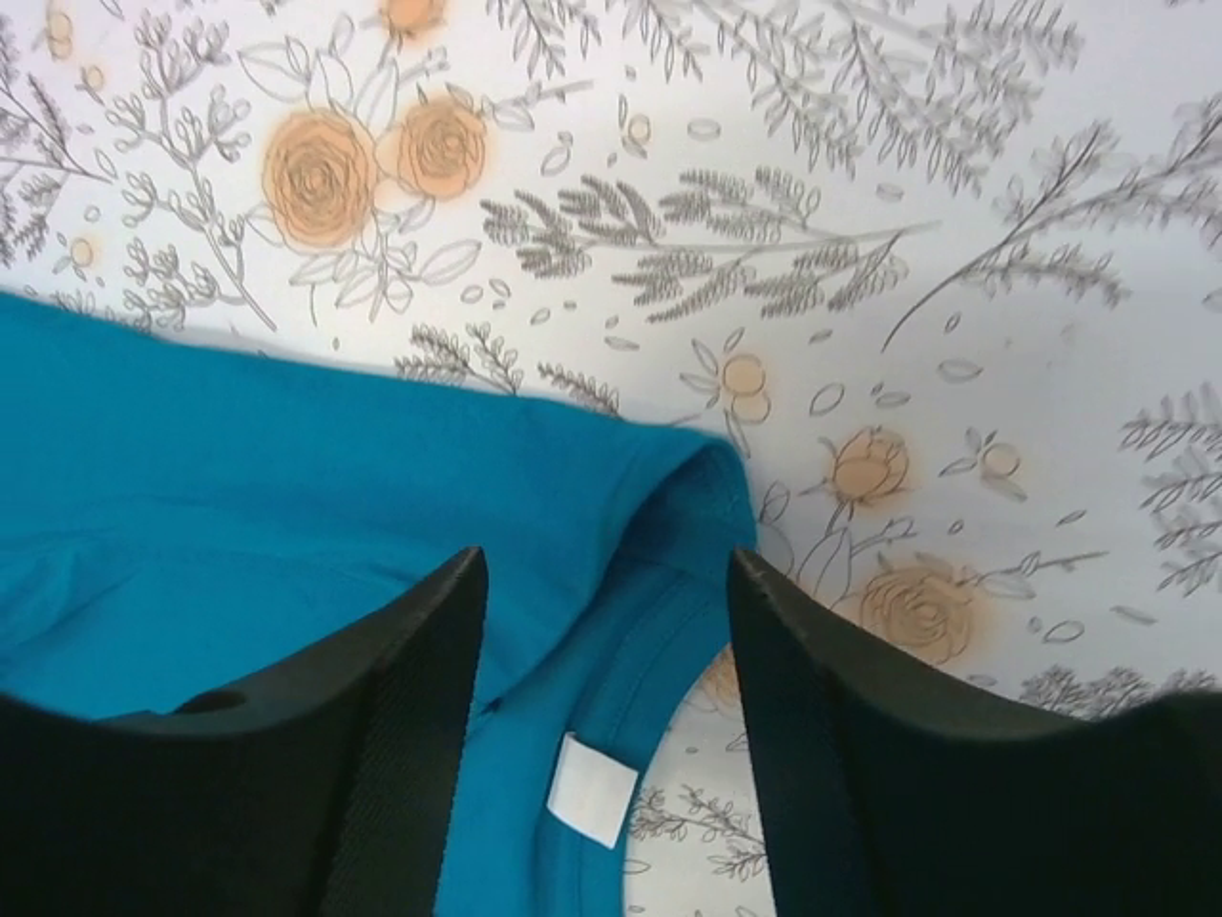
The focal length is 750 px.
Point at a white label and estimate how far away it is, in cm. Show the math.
Pixel: (592, 784)
Endpoints: (556, 773), (626, 811)
Size in pixels = √((626 - 556)² + (811 - 773)²) = 80 px
True size ≈ 2.3 cm
Depth = focal length · true size / size in pixels = 750 · 2.3 / 80 = 21.6 cm
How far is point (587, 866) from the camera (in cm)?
22.1
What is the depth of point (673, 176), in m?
0.188
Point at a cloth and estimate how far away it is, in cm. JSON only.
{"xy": [193, 488], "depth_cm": 23.9}
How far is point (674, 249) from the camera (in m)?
0.191
